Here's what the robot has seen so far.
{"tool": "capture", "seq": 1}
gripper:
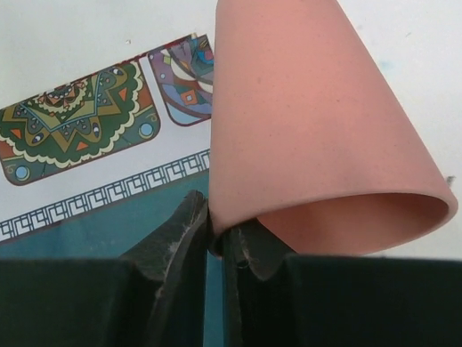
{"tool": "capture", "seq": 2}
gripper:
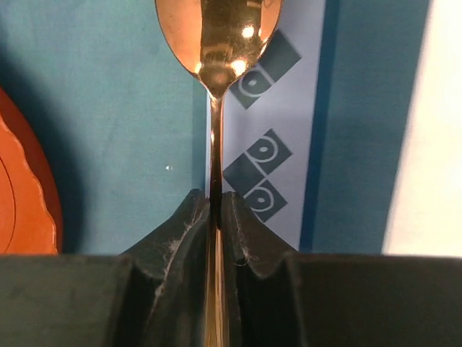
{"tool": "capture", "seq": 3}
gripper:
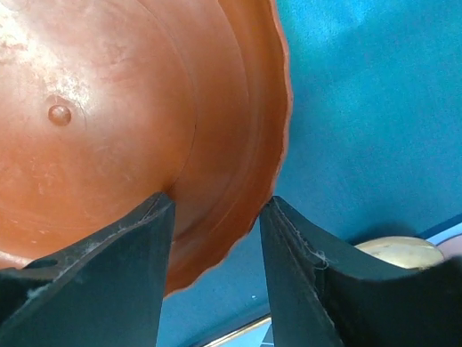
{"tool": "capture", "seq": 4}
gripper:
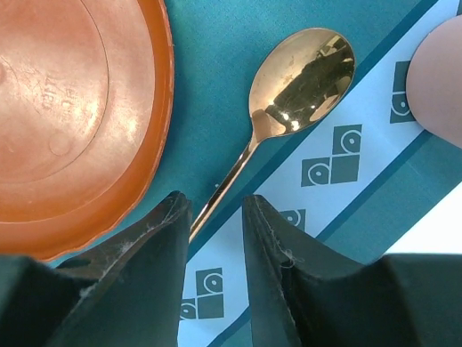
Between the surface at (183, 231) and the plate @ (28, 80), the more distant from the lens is the plate @ (28, 80).
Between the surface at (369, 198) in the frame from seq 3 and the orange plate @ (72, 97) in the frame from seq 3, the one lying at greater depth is the surface at (369, 198) in the frame from seq 3.
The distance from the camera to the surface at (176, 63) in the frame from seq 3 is 5 inches.
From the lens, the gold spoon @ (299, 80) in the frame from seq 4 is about 6 inches away.
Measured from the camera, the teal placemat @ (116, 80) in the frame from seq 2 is 6 inches away.
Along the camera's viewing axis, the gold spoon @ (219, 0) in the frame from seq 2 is 4 inches out.
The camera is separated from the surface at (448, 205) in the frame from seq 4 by 8 inches.
